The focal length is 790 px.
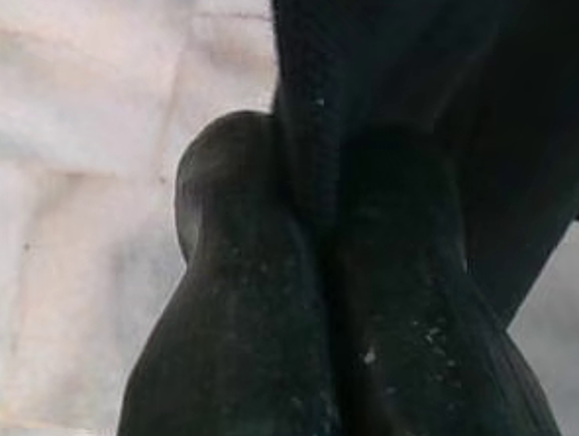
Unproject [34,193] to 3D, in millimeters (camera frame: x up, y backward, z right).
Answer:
(24, -764, -249)

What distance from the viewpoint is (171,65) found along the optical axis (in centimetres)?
79.9

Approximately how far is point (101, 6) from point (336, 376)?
0.820m

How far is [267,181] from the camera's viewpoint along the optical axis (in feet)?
0.241

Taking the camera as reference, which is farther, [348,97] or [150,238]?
[150,238]

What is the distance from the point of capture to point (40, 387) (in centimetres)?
71.3

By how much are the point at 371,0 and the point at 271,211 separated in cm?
2.1

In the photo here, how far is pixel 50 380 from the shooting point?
2.345ft

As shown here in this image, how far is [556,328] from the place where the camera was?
28.39 inches

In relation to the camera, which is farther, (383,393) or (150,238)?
(150,238)

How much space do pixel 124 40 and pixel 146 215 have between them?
0.194 metres

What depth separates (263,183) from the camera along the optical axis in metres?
0.073

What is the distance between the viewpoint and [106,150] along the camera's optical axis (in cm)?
77.4

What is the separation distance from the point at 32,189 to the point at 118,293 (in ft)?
0.453

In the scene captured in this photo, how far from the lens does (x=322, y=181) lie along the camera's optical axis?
73mm

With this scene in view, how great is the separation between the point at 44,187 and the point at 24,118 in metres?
0.079

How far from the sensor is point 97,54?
2.642 ft

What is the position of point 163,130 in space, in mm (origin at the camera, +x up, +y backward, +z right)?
(87, -779, -124)

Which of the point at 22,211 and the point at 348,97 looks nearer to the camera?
the point at 348,97

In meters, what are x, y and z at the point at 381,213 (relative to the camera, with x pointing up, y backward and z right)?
(0.001, -0.073, 0.008)
